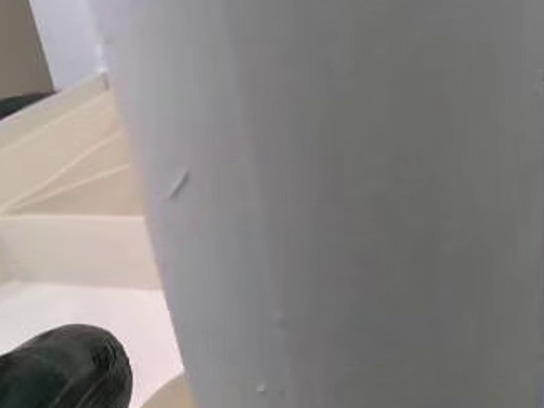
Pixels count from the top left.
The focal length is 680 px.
(1) Give the 3D distance separating the surface at x=496, y=259 and the leg near x=353, y=215.
Solution: roughly 0.5 in
(2) Checking: how far is the surface at x=428, y=333 from the surface at x=311, y=182?
Solution: roughly 0.6 in
(3) is the leg near x=353, y=215 closer than 4 in to the camera
Reply YES or NO.
Solution: YES
(4) Give me the depth of the surface at x=413, y=109.
Solution: roughly 2.1 in
(5) Determine whether the surface at x=492, y=360 is positioned at a distance of less than 1.1 in from the camera. Reply YES or NO.
Solution: NO
(6) Distance between the surface at x=215, y=333 and the surface at x=526, y=363 please
Solution: roughly 1.1 in
